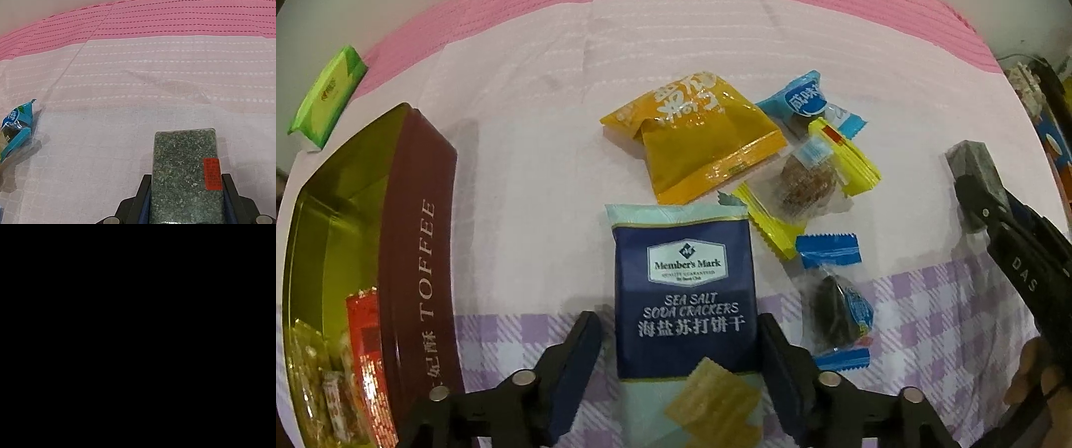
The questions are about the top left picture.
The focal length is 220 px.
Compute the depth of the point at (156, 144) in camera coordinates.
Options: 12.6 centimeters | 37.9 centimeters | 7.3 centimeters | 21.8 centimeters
12.6 centimeters
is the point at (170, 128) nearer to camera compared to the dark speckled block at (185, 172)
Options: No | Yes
No
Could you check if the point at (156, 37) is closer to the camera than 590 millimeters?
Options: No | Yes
Yes
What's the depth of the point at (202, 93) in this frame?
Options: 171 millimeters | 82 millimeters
171 millimeters
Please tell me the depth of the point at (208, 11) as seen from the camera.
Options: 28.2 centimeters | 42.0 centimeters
28.2 centimeters
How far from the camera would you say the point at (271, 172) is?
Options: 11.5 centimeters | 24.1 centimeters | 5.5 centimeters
11.5 centimeters
